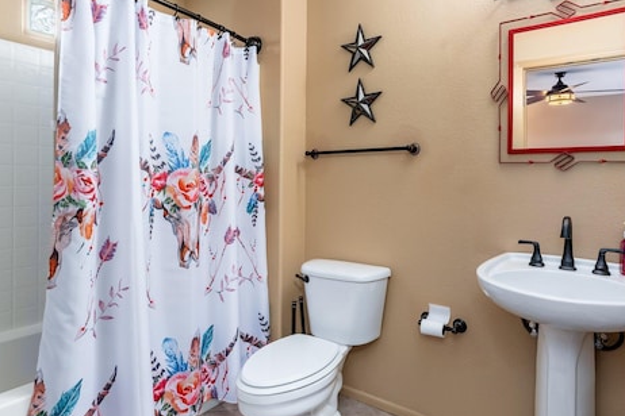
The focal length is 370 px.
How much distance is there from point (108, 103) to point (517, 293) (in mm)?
1620

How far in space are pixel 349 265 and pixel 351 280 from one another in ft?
0.50

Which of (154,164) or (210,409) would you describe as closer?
(154,164)

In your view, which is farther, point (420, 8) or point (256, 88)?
point (256, 88)

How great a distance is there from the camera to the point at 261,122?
2063 millimetres

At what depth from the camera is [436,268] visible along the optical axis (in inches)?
67.3

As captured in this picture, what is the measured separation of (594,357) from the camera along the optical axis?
1273 mm

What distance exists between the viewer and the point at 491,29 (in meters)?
1.47

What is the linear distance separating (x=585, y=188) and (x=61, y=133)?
1936 millimetres

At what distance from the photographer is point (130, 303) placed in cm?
150

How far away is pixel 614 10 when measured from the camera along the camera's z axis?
1.20 m

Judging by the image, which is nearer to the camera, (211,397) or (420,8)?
(420,8)

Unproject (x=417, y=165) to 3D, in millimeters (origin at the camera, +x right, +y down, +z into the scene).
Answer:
(512, -210, 1731)

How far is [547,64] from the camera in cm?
135

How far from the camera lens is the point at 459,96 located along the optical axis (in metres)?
1.58

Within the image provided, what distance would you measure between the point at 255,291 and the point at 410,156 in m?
1.09

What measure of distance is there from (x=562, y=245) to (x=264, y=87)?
5.40 feet

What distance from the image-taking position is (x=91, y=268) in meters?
1.42

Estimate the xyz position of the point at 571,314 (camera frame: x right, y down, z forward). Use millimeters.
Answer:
(733, 298, 1002)

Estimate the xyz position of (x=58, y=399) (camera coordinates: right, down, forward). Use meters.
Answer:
(-0.87, 0.65, 1.42)

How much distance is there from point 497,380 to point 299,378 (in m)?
0.84
